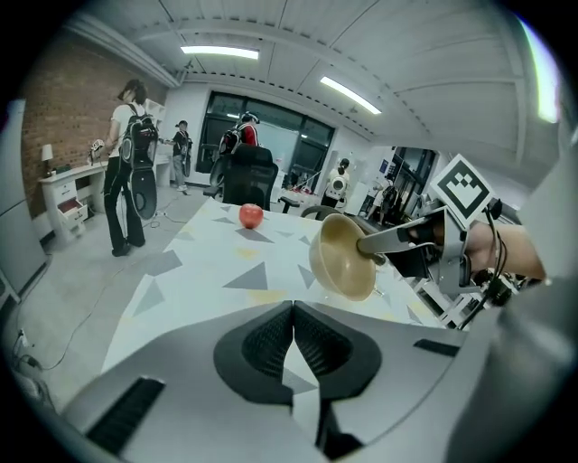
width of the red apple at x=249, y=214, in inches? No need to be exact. The red apple at x=249, y=214: about 3 in.
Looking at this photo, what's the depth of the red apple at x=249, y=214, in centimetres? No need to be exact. 41 cm.
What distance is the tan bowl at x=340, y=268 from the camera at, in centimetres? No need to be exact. It's about 20 cm away.
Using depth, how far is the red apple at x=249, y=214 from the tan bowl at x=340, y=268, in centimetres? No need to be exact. approx 31 cm
